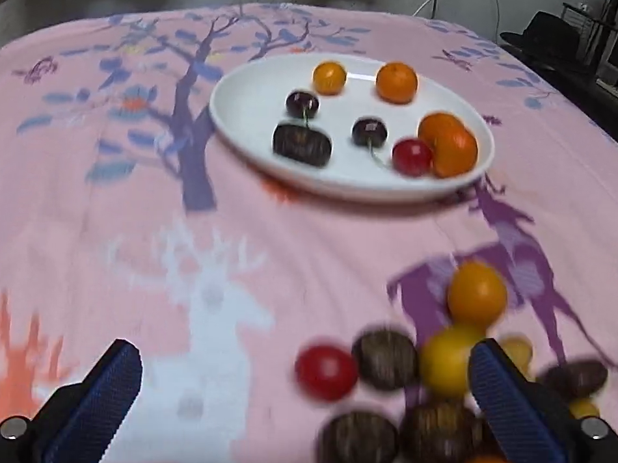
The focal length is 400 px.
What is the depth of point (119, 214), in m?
0.257
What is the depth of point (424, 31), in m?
0.653
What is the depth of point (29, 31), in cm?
80.7
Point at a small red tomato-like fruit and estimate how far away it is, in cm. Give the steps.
Location: (324, 372)
Endpoints: (297, 358), (354, 386)
Size in pixels = sqrt((354 - 297)^2 + (386 - 358)^2) = 64 px
Real size: about 2.9 cm
Depth = focal length * real size / size in pixels = 400 * 2.9 / 64 = 18.1 cm
